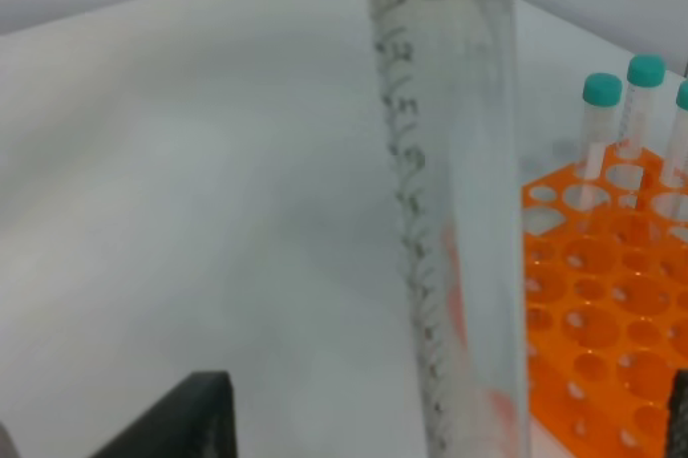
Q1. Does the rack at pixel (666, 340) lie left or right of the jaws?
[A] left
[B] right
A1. B

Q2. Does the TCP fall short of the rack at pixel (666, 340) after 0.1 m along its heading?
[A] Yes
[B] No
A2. A

